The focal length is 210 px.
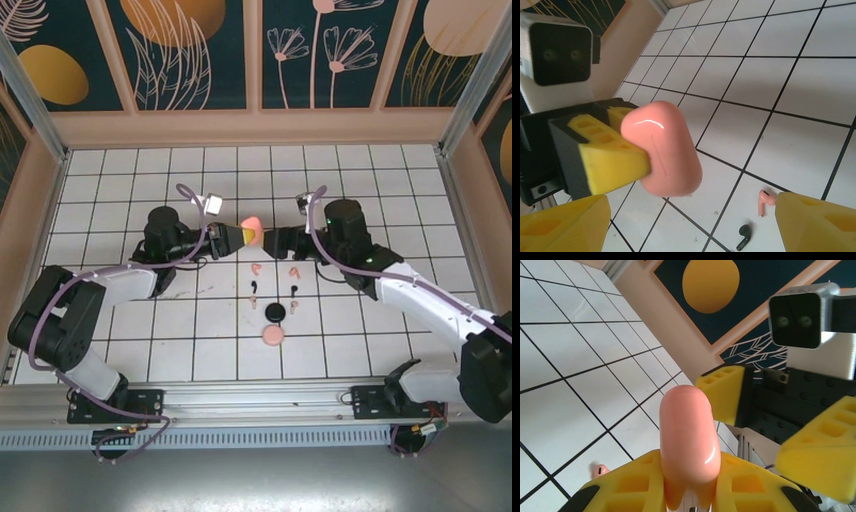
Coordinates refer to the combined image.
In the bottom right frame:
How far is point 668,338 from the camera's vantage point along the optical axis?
2.385 ft

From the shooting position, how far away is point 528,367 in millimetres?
270

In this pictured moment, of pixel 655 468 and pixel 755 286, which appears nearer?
pixel 655 468

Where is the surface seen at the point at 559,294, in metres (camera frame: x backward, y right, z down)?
(-0.407, -0.252, -0.184)

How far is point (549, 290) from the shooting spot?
1.286 feet

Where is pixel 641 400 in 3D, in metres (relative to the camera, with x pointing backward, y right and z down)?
(-0.416, -0.091, 0.027)

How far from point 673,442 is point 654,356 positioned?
52.3cm

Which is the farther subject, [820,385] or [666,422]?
[820,385]

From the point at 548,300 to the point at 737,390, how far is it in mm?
385

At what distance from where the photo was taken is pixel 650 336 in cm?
63.8

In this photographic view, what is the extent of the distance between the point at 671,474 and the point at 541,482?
21.2cm

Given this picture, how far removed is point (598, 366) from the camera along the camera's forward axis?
37.6cm

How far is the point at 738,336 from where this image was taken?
0.667 metres

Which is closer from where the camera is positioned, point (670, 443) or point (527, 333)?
point (670, 443)

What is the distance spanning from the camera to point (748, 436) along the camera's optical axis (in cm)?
75.6

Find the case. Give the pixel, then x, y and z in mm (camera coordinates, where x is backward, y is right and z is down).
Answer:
(688, 428), at (-70, 0, 14)

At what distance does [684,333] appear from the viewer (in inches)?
27.90

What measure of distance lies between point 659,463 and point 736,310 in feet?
2.137
